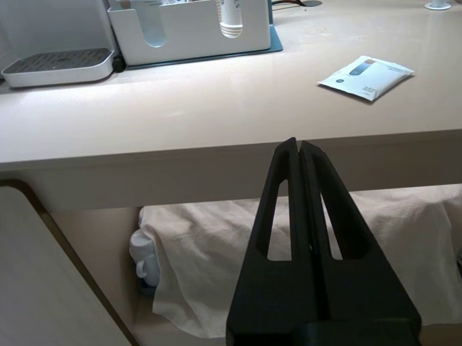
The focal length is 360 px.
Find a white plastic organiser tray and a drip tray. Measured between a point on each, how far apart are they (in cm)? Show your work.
White plastic organiser tray: pixel (194, 38), depth: about 65.4 cm
Drip tray: pixel (77, 65), depth: about 63.2 cm
Gap in the image plane: about 21.1 cm
Depth gap = 65.4 - 63.2 = 2.2 cm
Distance = sqrt(gap in the image plane^2 + depth gap^2) = sqrt(21.1^2 + 2.2^2) = 21.2 cm
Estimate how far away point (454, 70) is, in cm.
56.8
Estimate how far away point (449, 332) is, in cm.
81.4
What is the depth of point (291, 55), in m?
0.662
